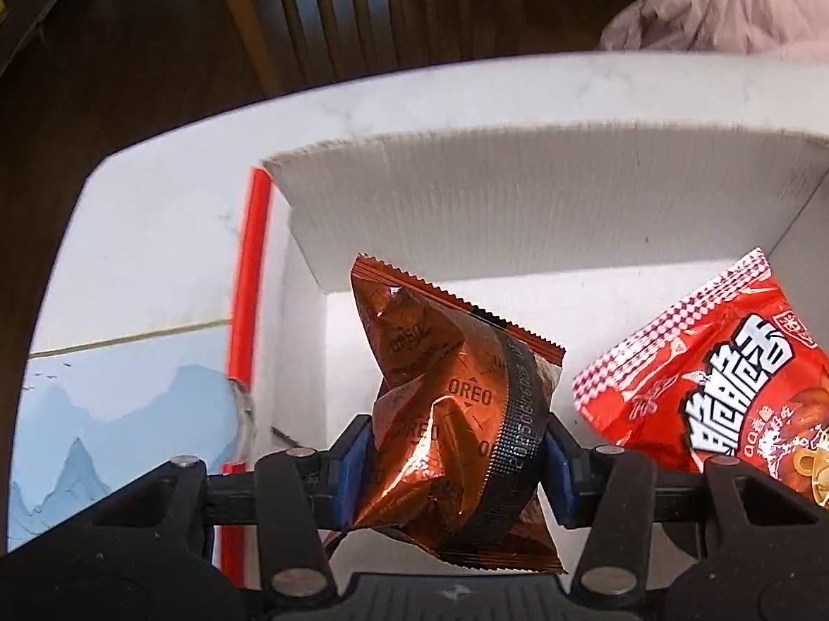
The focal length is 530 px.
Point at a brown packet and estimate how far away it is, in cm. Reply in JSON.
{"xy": [458, 417], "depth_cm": 12.8}
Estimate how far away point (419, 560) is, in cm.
22.2
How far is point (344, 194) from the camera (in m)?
0.227
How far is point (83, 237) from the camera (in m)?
0.332
